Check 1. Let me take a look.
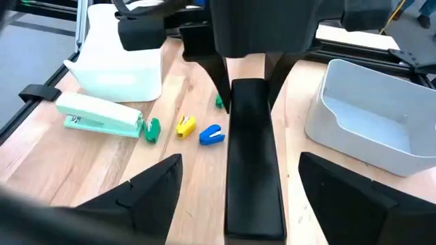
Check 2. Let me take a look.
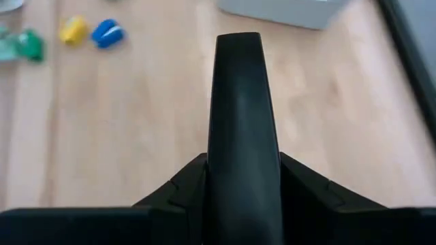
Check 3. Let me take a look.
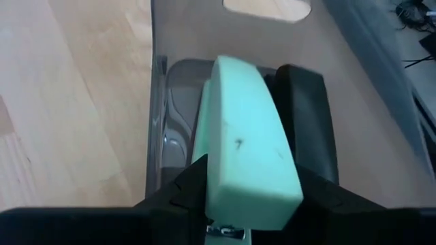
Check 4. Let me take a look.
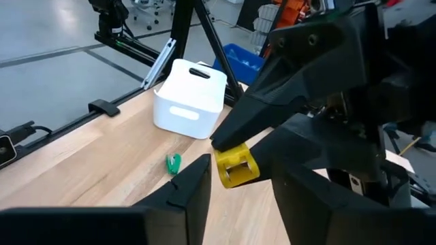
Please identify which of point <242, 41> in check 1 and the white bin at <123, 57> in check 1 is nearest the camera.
Point <242, 41> in check 1.
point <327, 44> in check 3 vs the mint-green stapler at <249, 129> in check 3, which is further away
Point <327, 44> in check 3.
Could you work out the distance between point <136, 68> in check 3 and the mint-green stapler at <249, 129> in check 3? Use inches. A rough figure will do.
5 inches.
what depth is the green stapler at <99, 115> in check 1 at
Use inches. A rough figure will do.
12 inches.
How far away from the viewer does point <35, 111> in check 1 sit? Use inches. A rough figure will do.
14 inches.
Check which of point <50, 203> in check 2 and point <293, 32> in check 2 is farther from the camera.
Point <293, 32> in check 2.
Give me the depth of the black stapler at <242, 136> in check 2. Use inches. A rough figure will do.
4 inches.
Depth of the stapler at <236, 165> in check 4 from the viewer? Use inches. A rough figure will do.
4 inches.
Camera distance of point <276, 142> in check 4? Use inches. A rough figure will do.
5 inches.
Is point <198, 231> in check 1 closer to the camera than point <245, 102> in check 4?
No.
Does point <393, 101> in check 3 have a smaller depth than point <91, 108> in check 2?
Yes.
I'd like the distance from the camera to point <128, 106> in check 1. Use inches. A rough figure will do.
15 inches.
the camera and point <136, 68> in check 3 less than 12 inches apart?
Yes.
